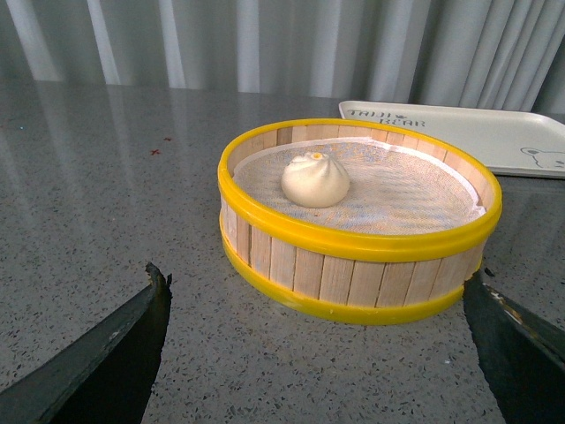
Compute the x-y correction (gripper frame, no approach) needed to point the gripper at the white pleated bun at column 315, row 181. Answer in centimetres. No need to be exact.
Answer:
Right: 2 cm, down: 5 cm.
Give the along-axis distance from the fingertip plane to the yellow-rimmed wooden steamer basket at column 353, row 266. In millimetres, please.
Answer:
84 mm.
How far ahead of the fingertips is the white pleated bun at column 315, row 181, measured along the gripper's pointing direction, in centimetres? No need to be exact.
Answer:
18 cm.
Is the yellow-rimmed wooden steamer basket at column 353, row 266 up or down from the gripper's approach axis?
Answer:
Down.
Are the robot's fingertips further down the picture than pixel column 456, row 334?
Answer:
No.
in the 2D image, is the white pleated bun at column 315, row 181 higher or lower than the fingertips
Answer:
Higher.
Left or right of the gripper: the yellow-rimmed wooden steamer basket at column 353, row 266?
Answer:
Right.
